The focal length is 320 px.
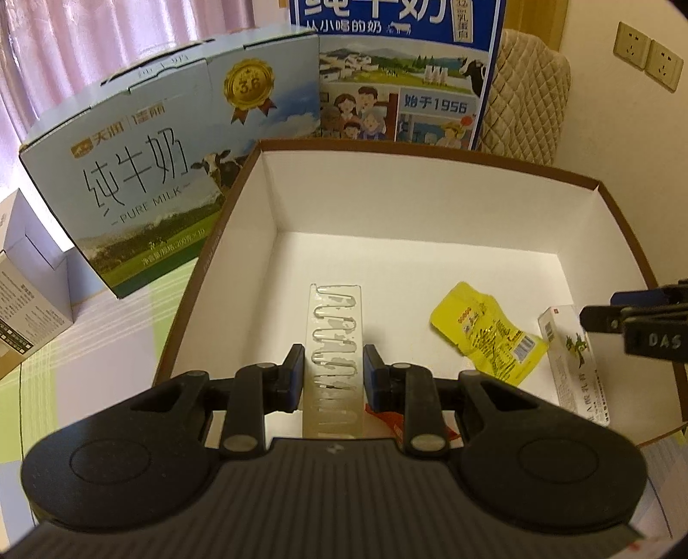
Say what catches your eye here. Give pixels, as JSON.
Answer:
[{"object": "clear ribbed plastic strip", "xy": [334, 319]}]

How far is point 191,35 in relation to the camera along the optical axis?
2.589 feet

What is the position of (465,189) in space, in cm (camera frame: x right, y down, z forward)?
(12.1, -7.8, 27.3)

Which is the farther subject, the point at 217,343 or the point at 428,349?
the point at 428,349

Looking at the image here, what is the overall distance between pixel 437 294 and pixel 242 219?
19.0 centimetres

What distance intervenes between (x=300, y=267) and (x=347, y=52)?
0.779 feet

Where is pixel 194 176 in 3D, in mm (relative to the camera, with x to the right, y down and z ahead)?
(-128, -89, 262)

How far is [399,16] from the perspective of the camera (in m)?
0.24

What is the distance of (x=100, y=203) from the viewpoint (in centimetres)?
21.6

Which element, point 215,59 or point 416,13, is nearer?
point 215,59

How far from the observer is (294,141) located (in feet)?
0.85

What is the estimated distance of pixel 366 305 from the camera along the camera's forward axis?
0.29m

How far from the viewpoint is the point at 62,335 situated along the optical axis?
0.27 metres

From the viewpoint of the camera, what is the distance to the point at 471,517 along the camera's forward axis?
3.8cm

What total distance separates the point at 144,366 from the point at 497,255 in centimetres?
38.1

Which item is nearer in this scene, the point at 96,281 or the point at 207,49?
the point at 207,49

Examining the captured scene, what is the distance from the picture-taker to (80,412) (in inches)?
8.54

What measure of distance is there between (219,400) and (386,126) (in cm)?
35.6
